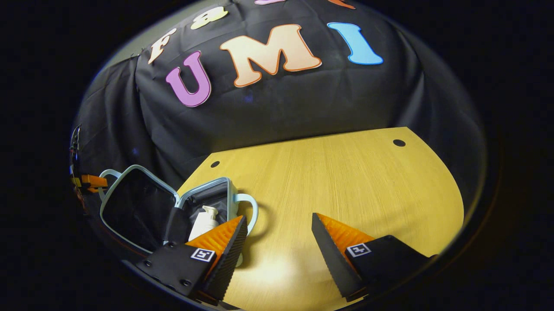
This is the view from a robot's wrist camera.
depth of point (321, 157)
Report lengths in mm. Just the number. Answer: 507
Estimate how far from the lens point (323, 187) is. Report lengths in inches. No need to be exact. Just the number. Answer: 15
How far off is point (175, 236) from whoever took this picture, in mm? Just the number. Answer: 270
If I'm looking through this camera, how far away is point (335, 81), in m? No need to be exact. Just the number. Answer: 0.44
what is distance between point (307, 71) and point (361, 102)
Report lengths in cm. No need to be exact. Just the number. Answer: 27
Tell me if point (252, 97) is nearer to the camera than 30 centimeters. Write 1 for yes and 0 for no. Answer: 0
